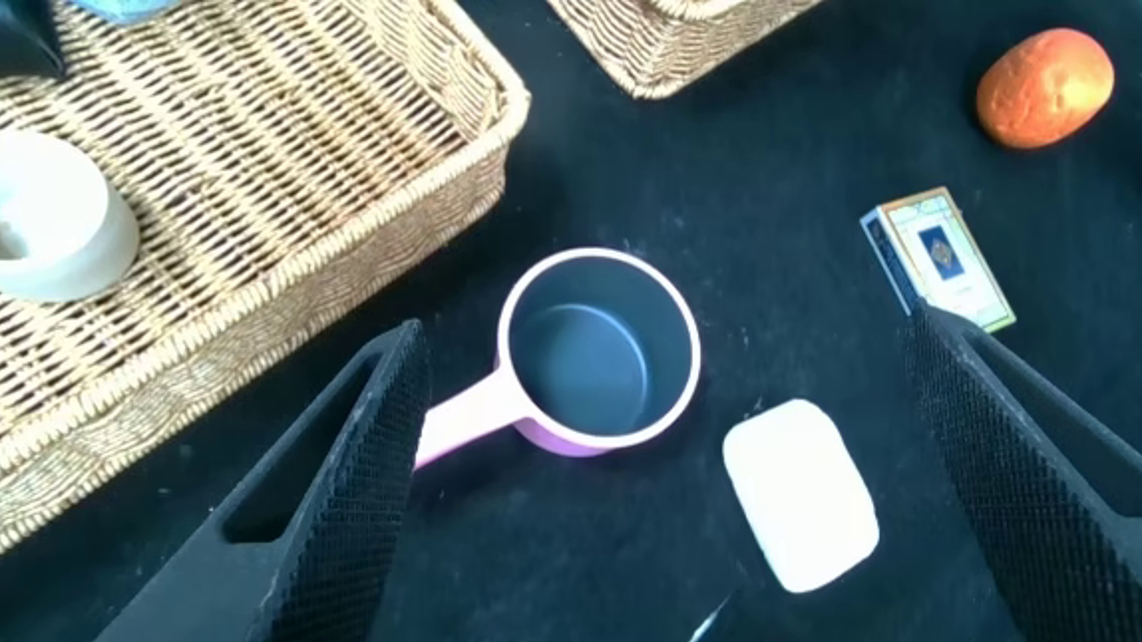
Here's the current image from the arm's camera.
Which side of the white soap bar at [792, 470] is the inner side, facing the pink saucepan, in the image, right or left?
Left
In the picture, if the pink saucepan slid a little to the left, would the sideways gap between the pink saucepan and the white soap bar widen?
Yes
